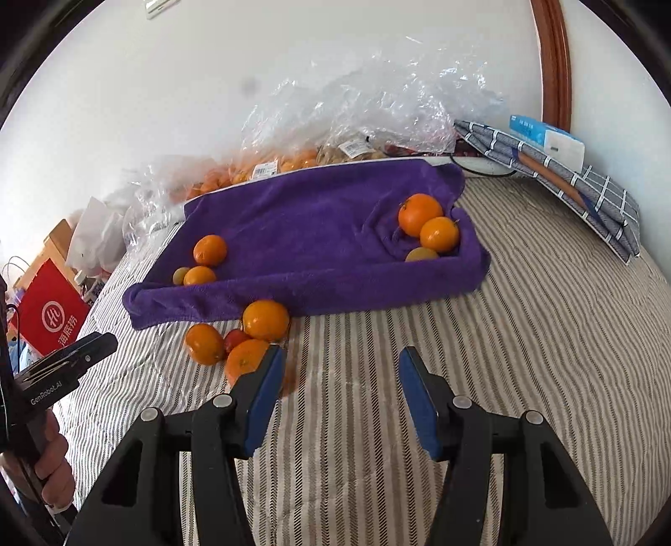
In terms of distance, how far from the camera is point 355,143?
36.8cm

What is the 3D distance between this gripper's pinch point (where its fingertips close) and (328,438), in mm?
56

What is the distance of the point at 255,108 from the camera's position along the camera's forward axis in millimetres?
382

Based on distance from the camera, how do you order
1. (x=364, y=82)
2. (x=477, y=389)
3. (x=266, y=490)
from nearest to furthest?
1. (x=266, y=490)
2. (x=477, y=389)
3. (x=364, y=82)

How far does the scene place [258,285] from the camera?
0.190 metres

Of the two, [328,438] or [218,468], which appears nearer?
[218,468]

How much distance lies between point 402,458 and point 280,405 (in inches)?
3.36

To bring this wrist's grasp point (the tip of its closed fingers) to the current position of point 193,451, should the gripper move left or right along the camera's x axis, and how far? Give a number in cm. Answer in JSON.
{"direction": "left", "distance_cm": 4.1}

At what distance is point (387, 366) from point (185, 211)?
1.206 ft

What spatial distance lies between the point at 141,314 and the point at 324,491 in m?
0.249

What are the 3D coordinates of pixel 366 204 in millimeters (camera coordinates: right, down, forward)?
(31, -94, 288)

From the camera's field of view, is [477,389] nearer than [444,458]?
No

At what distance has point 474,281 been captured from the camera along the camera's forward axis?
0.584 ft

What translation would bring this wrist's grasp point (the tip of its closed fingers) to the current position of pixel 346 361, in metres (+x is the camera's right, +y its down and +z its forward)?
(0.003, 0.015, 0.043)

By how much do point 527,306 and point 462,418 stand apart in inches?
6.09

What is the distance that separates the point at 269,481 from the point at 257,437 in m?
0.086

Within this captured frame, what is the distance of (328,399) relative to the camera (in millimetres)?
155

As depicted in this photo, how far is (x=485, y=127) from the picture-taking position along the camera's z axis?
27.5 centimetres

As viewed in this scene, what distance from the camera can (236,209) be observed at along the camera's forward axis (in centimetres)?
33.5

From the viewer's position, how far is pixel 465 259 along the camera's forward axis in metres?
0.167

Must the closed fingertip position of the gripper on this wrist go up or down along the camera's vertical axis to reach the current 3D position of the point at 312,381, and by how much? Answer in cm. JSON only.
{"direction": "down", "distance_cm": 2.8}

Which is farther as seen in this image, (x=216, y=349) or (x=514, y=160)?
(x=514, y=160)

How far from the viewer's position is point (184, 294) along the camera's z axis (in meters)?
0.203

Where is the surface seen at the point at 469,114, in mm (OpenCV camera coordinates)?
(180, -237, 267)

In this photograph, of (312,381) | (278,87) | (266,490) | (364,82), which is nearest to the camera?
(266,490)

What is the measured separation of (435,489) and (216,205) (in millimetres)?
405

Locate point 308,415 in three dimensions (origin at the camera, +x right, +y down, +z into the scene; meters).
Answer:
(-0.020, 0.083, 0.150)
